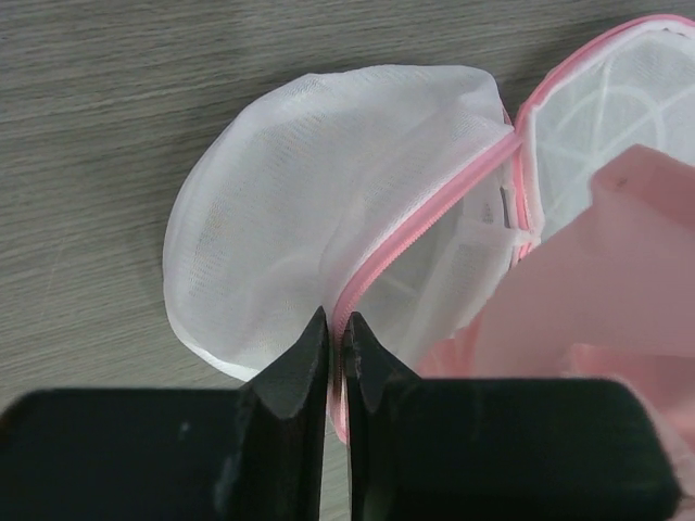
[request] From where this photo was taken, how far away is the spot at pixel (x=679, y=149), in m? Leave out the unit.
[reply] 0.287
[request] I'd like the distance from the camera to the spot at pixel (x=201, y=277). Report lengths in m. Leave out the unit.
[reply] 0.203
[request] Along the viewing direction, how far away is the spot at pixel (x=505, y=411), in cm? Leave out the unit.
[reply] 3.3
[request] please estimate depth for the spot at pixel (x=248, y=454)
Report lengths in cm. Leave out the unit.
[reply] 3.6
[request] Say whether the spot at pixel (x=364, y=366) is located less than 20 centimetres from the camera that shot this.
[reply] Yep
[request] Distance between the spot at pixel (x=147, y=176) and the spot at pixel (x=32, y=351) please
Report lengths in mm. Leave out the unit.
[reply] 103
